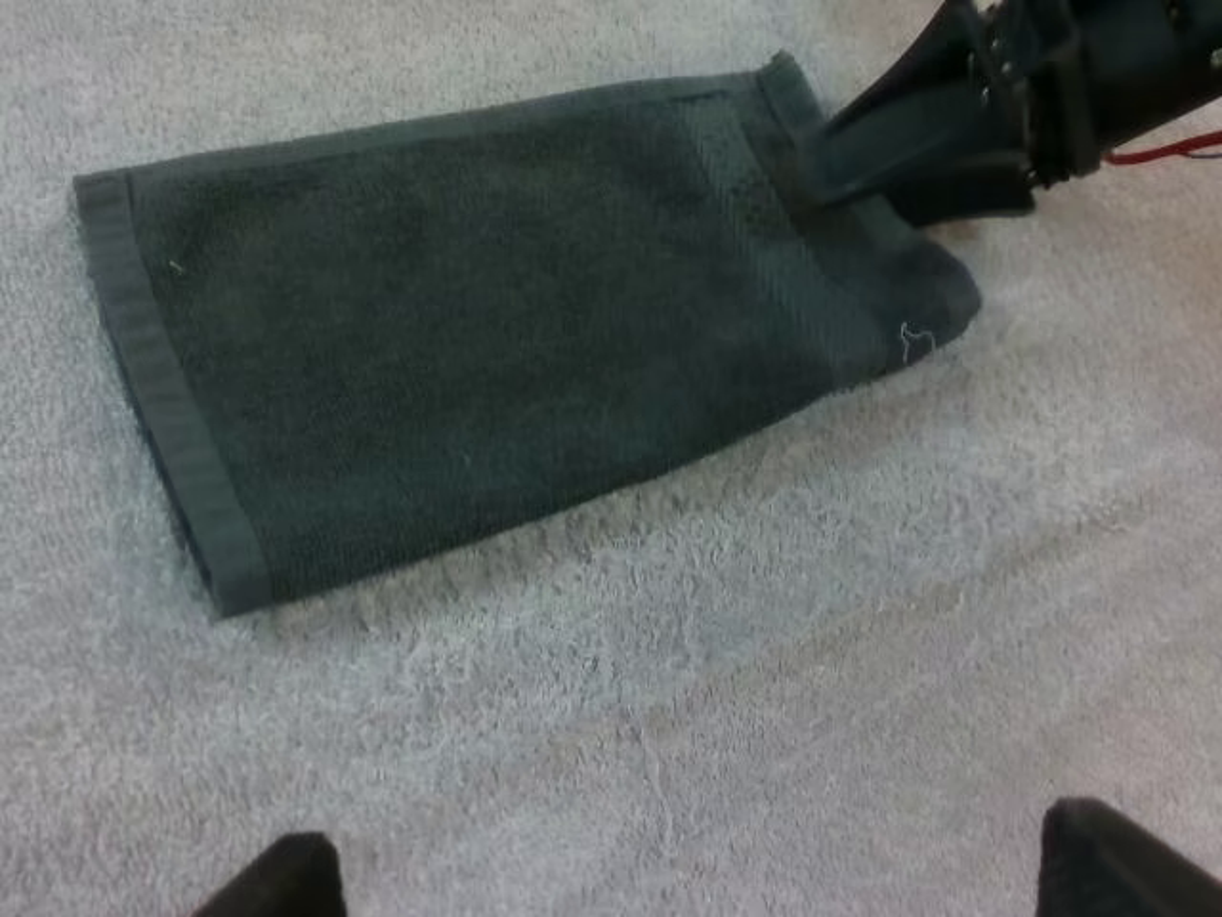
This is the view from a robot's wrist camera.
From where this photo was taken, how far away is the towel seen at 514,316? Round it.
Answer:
In this image, the depth of the towel seen at 514,316 is roughly 38 cm.
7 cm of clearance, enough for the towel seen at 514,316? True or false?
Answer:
False
